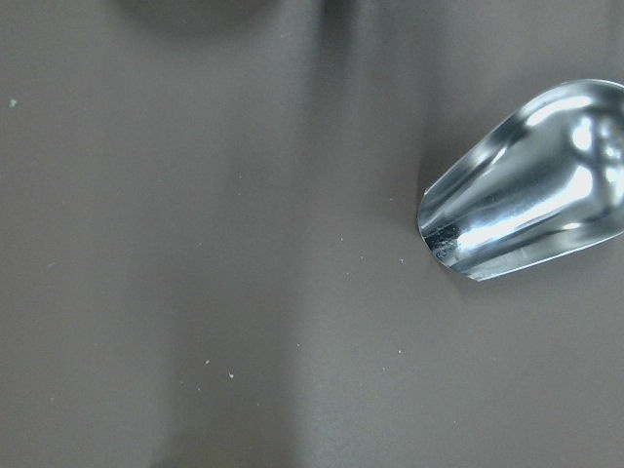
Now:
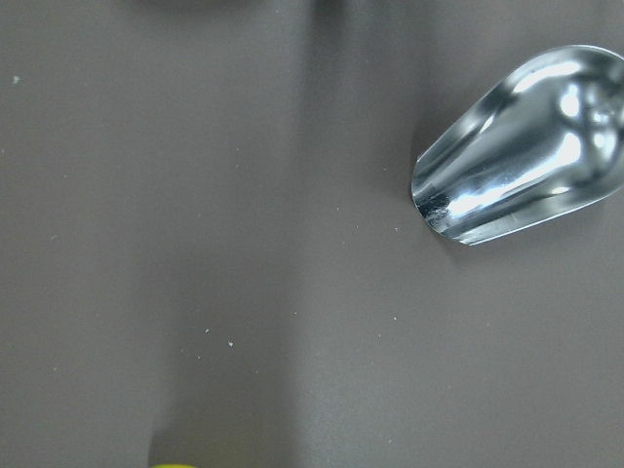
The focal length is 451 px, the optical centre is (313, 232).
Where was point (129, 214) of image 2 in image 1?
[129, 241]
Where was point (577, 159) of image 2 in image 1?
[589, 194]
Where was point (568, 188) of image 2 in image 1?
[580, 224]
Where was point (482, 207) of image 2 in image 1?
[491, 240]
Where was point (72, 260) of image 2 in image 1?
[70, 289]
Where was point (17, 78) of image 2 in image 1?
[14, 101]
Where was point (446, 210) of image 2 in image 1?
[453, 242]
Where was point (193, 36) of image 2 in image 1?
[196, 60]
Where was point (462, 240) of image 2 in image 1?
[470, 274]
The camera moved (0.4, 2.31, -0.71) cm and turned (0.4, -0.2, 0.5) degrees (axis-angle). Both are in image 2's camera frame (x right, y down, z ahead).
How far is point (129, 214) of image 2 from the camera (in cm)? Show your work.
In image 1: (129, 241)
Lens distortion: small
With the camera's turn undone = (129, 241) rotated by (-0.4, 0.2, -0.5) degrees = (131, 246)
Disparity in y = 246 - 214 = 32 px
Pixels from centre = 246 - 232 = 14 px
Depth = (focal length * move down - pixels from centre * move ahead) / disparity = (451 * 2.31 - 14 * (-0.71)) / 32 = (1041.81 - (-9.94)) / 32 = 1051.75 / 32 = 32.9 cm
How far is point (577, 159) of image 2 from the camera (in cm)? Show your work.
In image 1: (589, 194)
Lens distortion: small
With the camera's turn undone = (589, 194) rotated by (-0.4, 0.2, -0.5) degrees = (591, 195)
Disparity in y = 195 - 159 = 36 px
Pixels from centre = 195 - 232 = -37 px
Depth = (focal length * move down - pixels from centre * move ahead) / disparity = (451 * 2.31 - (-37) * (-0.71)) / 36 = (1041.81 - 26.27) / 36 = 1015.54 / 36 = 28.2 cm
